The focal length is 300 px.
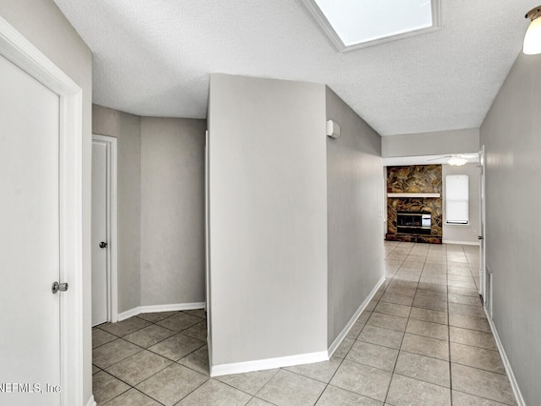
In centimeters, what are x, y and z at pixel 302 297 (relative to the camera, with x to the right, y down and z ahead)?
(28, 85, 270)

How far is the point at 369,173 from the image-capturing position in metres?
4.41

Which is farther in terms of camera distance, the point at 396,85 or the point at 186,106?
the point at 186,106

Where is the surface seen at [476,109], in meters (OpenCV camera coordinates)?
(2.42, -1.10, 3.57)

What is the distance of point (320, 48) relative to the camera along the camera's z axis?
2061 mm

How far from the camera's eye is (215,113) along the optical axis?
2.48 meters

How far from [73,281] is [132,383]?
3.55 feet

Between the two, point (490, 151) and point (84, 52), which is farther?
point (490, 151)

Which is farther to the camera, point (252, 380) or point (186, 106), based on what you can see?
point (186, 106)

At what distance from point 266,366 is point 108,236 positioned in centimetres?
231

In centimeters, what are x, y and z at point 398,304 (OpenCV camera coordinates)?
(178, 141, 420)

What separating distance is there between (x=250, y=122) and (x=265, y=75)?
1.34 ft

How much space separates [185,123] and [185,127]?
51mm

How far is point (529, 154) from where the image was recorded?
1988mm

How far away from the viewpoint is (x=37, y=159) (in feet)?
5.23

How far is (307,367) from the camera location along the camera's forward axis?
263cm

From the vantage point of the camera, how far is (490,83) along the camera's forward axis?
276 cm

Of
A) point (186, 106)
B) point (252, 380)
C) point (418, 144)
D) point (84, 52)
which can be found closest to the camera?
point (84, 52)

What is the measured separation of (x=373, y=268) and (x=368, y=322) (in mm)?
1273

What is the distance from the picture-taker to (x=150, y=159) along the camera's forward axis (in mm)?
3840

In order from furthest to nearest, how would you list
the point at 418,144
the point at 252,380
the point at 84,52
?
the point at 418,144 > the point at 252,380 > the point at 84,52

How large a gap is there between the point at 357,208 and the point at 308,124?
1.58 metres

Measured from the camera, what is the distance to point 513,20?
1.76m
